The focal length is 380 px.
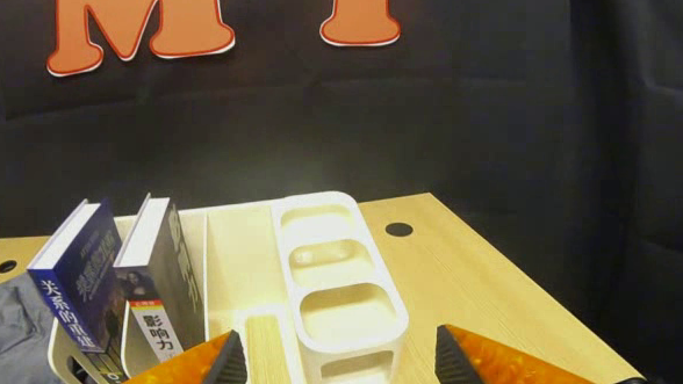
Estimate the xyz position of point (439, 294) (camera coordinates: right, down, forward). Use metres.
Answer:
(0.148, 0.174, 0.525)

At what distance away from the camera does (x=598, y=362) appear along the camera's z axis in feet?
1.132

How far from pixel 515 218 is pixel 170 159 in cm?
91.3

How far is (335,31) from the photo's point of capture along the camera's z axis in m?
0.615

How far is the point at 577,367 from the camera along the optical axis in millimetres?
349

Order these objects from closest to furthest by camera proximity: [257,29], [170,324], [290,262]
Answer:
[170,324]
[290,262]
[257,29]

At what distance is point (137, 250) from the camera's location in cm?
27.4

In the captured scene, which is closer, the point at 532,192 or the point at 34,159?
the point at 34,159

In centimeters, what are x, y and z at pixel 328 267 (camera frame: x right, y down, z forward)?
(-1.4, 9.1, 38.8)

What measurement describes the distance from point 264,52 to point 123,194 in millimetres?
436

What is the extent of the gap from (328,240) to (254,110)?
0.375m

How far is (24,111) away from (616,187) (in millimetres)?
1313

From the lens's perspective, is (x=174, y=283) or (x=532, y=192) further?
(x=532, y=192)

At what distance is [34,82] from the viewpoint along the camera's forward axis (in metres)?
0.495

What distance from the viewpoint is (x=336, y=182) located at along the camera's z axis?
0.794 meters

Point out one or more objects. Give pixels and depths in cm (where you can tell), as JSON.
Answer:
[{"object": "bookshelf", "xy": [333, 311]}, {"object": "cloth wall", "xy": [508, 101], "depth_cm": 78.8}]

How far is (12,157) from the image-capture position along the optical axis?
1.837 ft

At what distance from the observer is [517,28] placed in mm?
693
